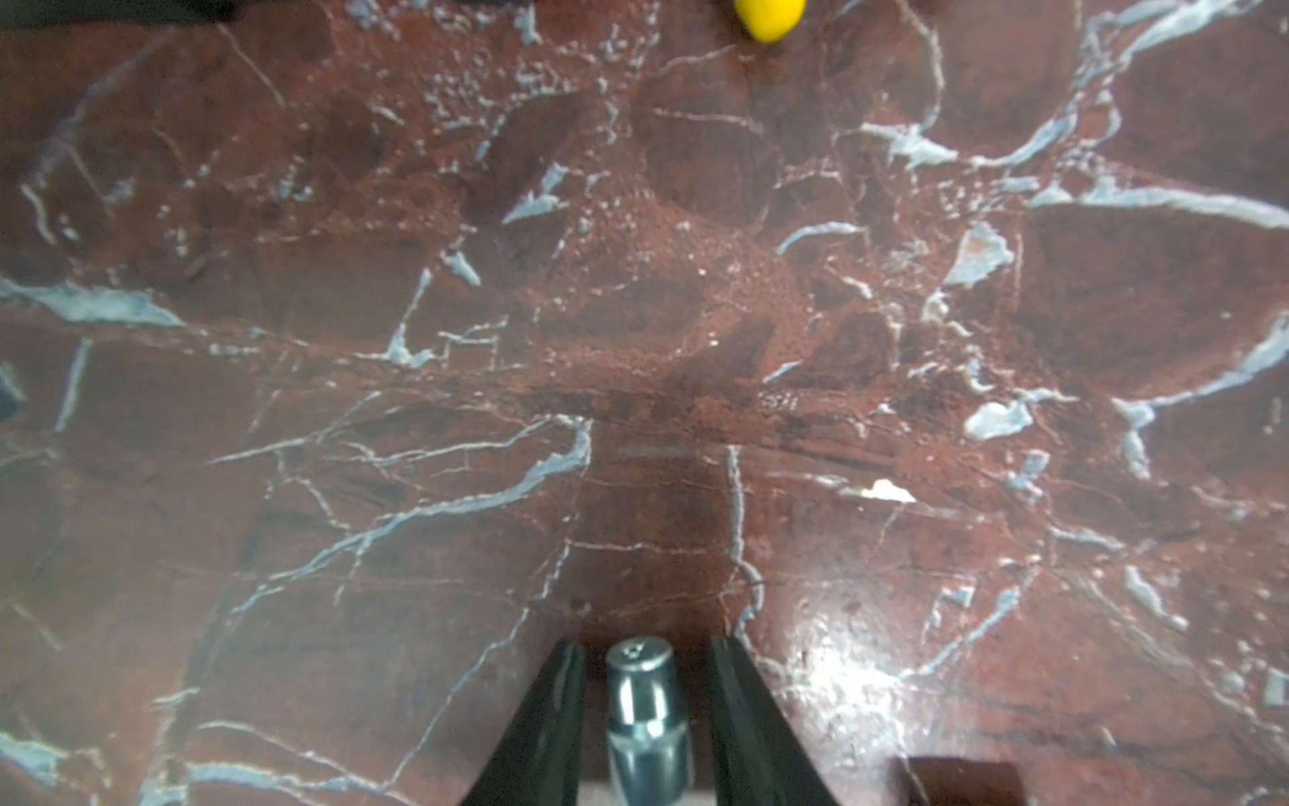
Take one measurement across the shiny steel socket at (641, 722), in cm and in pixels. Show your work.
Real size ≈ 1.6 cm
Edges: (608, 725), (688, 718)
Apparent size = √((688 − 608)² + (725 − 718)²) = 80 px
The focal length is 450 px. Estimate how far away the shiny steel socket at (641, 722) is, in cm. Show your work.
Depth = focal length × real size / apparent size = 450 × 1.6 / 80 = 9.0 cm
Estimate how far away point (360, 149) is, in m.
0.10
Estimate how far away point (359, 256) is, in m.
0.10
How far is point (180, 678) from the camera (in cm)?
10.5
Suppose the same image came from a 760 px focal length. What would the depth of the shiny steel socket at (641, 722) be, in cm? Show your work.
Depth = focal length × real size / apparent size = 760 × 1.6 / 80 = 15.2 cm
